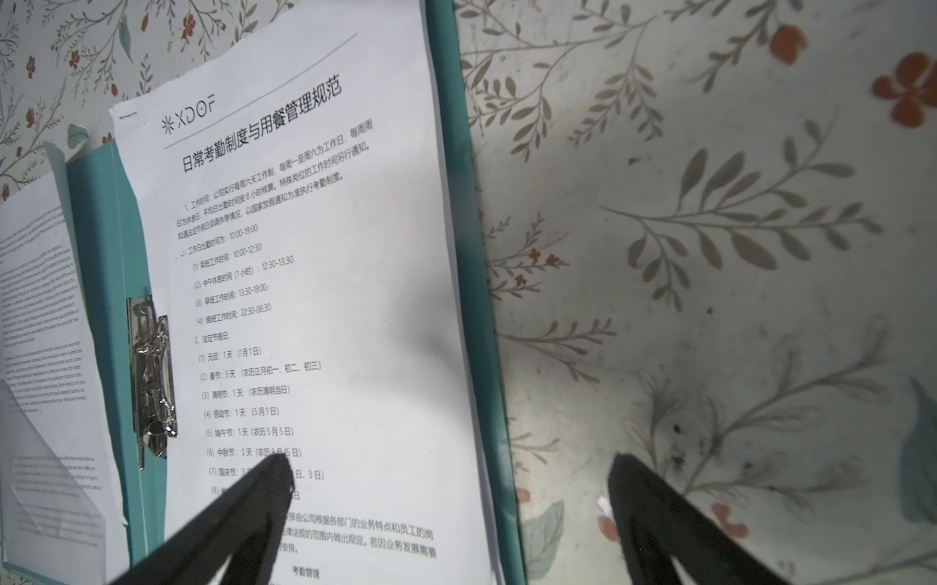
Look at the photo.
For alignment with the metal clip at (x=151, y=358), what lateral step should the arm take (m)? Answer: left by 0.186 m
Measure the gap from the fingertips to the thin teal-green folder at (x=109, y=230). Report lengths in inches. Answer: 11.3 in
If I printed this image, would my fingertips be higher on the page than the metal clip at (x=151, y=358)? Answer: no
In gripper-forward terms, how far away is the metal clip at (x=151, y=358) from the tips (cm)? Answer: 10.6 cm
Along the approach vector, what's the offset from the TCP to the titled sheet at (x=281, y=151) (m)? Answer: 0.111 m
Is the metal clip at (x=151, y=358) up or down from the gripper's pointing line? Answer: down
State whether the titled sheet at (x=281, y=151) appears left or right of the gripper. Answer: left
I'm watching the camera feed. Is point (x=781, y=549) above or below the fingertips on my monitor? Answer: below
